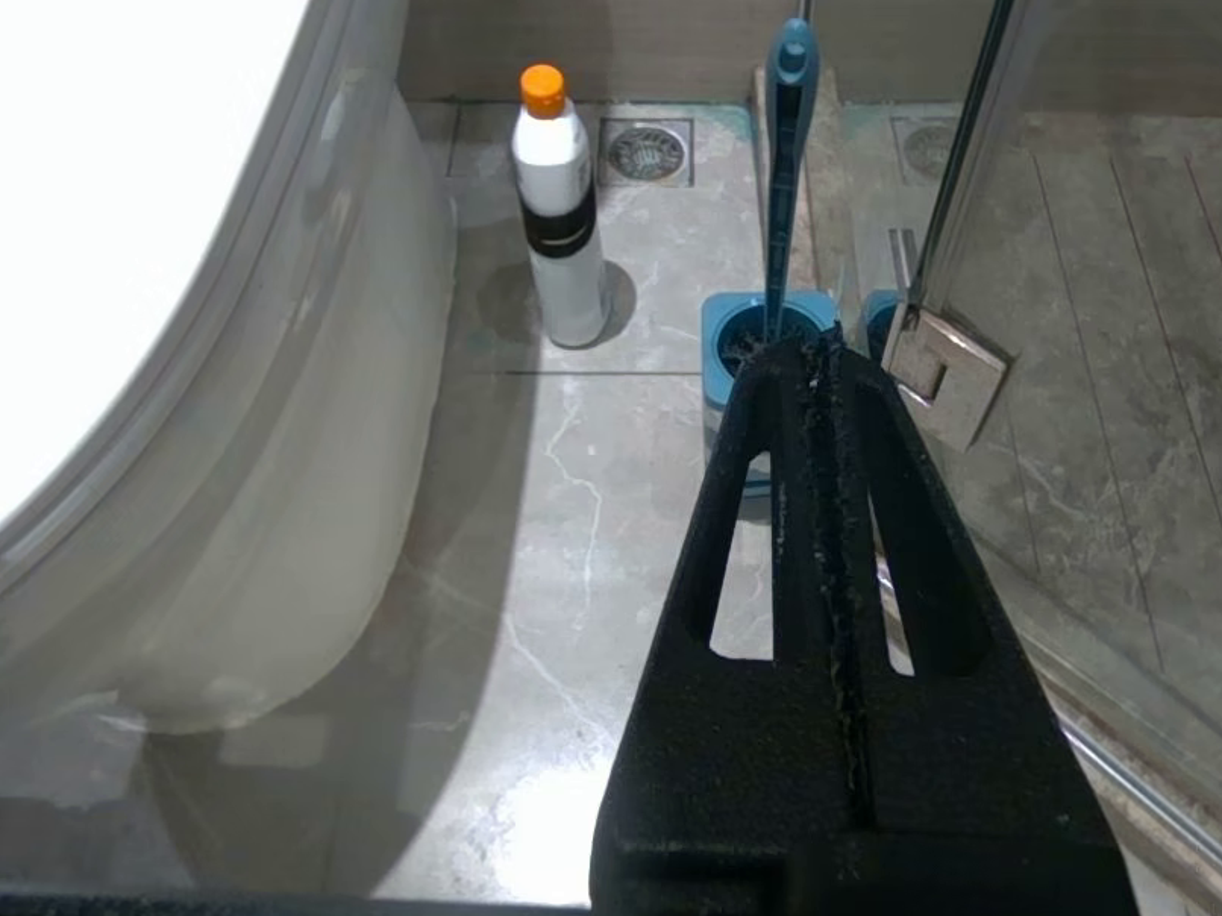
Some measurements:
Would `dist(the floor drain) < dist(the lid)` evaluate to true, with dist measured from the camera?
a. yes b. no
b

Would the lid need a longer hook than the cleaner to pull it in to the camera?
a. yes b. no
b

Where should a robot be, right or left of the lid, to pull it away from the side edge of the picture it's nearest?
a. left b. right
b

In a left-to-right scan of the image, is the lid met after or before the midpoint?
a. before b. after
a

